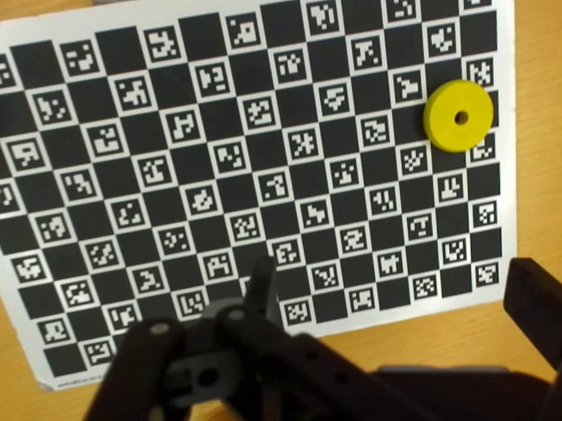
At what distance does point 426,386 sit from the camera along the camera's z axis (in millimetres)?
88

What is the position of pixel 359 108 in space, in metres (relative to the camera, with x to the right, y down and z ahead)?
(0.042, -0.055, 0.227)

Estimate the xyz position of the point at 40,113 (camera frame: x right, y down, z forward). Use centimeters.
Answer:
(-11.9, -4.8, 22.3)

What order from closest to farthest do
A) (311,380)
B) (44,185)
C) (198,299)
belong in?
1. (311,380)
2. (44,185)
3. (198,299)

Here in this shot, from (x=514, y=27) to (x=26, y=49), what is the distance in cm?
24.3

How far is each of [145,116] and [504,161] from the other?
19.9 centimetres

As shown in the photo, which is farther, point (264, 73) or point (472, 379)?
point (264, 73)

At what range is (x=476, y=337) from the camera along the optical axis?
0.911 feet

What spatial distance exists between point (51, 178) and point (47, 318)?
0.08 meters

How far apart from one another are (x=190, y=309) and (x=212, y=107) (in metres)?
0.12

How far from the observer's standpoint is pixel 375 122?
0.23 metres

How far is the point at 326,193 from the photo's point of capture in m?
0.24

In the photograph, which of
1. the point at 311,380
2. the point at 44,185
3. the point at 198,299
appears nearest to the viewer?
the point at 311,380

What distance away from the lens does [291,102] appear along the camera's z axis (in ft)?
0.74

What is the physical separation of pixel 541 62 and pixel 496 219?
0.309ft

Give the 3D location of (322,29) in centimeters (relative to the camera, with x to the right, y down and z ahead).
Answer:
(2.1, -9.1, 21.5)

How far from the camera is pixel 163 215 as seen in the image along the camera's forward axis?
240 millimetres

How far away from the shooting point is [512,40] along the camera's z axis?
0.22m

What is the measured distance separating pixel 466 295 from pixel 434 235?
4.8 cm

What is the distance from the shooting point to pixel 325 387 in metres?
0.08

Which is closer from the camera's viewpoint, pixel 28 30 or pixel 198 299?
pixel 28 30

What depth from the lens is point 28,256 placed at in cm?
24.4

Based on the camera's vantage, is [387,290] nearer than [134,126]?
No
